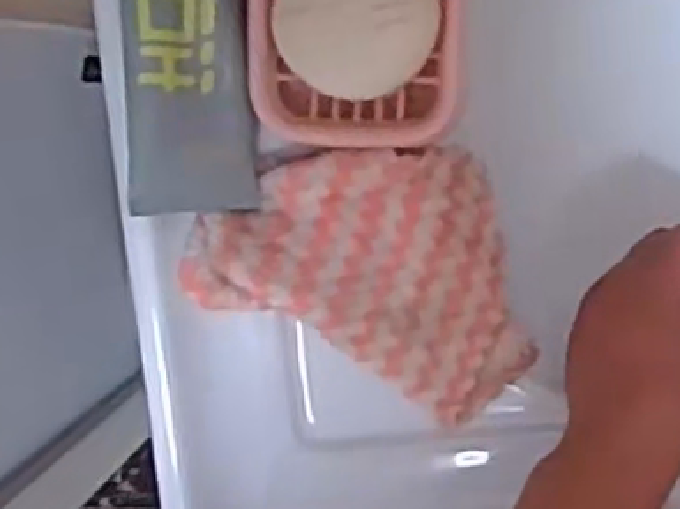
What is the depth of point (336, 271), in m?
0.467
